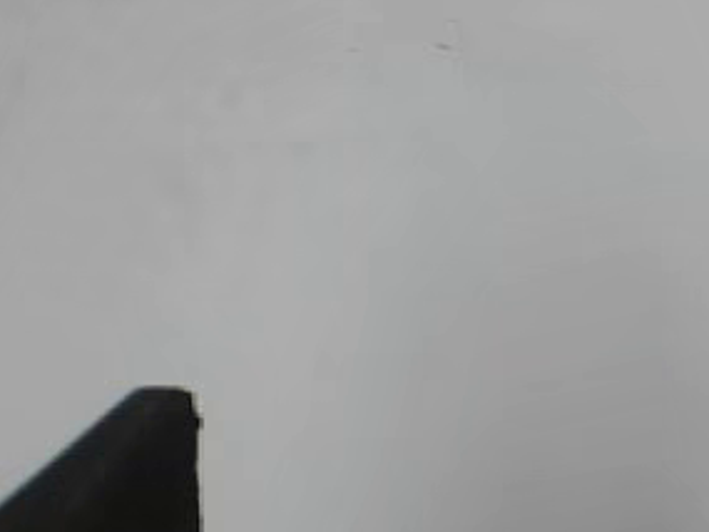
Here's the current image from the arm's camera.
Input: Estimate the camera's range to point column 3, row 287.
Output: Around 39.2 centimeters.
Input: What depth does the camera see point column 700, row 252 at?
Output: Around 39.7 centimeters.
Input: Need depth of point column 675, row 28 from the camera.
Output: Around 45.4 centimeters.
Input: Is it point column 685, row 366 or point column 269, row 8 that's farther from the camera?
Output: Point column 269, row 8.
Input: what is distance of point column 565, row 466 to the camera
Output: Around 35.6 centimeters.
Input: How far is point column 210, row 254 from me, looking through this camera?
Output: Around 39.8 centimeters.
